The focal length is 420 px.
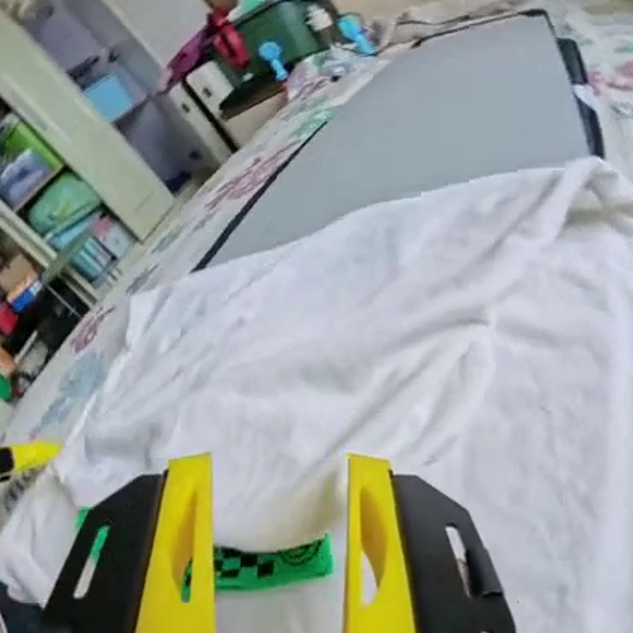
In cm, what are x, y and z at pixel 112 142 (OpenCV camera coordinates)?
(-152.3, -148.3, 313.3)

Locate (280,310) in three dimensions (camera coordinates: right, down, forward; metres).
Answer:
(-0.036, -0.007, 0.439)

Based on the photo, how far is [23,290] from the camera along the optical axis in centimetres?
264.6

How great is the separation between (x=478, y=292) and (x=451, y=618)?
301mm

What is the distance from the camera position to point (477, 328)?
0.311 metres

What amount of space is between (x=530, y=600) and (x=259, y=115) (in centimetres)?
268.6

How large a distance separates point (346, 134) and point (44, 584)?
92.4 centimetres

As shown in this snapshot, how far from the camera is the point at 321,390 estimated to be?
331 mm

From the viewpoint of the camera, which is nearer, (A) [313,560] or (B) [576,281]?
(A) [313,560]

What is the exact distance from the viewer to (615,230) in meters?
0.327

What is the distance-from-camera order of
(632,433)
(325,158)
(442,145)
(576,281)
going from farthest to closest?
(325,158), (442,145), (576,281), (632,433)

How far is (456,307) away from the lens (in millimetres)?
335

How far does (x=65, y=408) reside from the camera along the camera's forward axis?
2.310 feet

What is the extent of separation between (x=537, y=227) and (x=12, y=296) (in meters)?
3.226

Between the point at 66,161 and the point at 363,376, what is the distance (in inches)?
131.37

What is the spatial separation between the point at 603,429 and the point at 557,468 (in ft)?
0.130

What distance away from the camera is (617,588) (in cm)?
15.1

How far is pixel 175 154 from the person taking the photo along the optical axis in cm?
381.8

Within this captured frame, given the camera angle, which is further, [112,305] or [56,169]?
[56,169]

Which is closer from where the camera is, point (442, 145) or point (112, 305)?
point (442, 145)

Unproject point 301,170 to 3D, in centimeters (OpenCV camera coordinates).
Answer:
(-2.4, -28.3, 83.1)

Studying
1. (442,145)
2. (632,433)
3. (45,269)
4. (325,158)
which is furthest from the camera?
(45,269)

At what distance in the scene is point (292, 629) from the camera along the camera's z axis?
198mm
